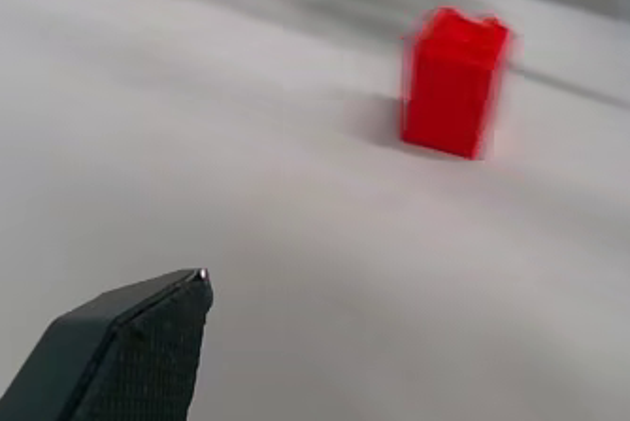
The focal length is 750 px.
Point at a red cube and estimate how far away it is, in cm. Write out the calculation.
Pixel: (451, 80)
Edges: (435, 149), (468, 15)
Span in pixels = sqrt((468 - 435)^2 + (149 - 15)^2) = 138 px
True span: about 4.7 cm
Distance = focal length * true span / span in pixels = 750 * 4.7 / 138 = 25.5 cm
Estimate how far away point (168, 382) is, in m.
0.085
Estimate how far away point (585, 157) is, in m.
0.275
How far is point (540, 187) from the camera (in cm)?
25.7
